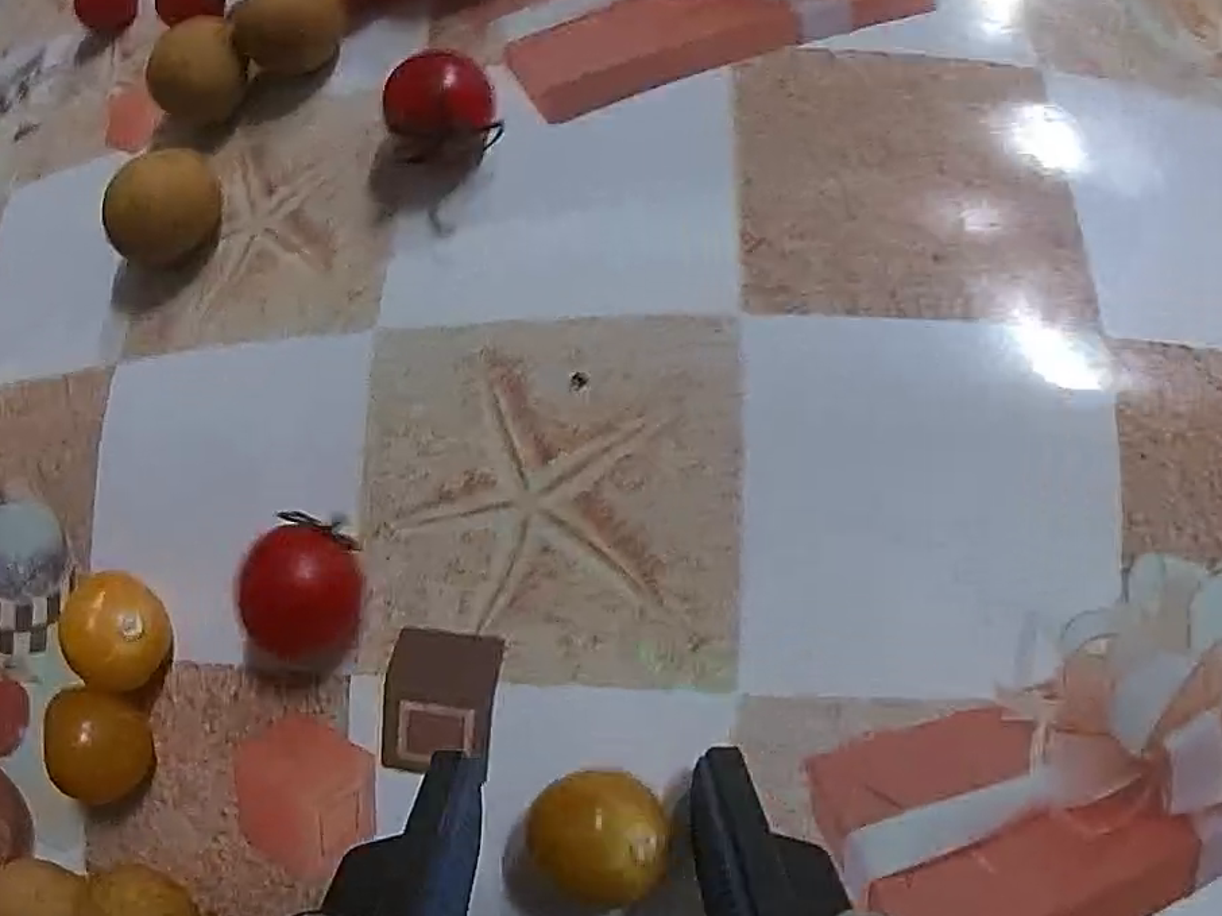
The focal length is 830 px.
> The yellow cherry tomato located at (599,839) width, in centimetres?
2.2 centimetres
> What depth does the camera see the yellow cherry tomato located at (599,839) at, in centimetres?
11.6 centimetres
